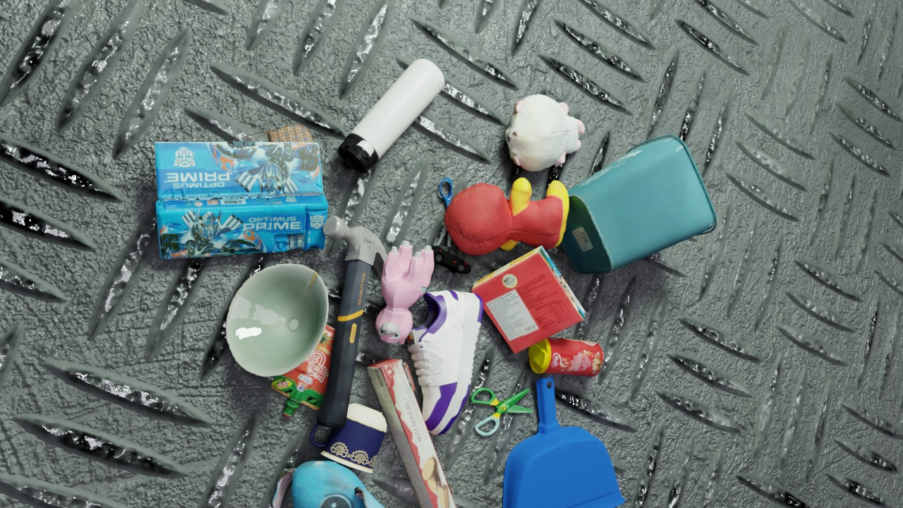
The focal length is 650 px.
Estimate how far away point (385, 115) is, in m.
1.041
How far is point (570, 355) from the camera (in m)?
1.146
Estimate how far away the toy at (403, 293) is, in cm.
105.0
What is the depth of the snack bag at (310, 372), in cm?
102.1
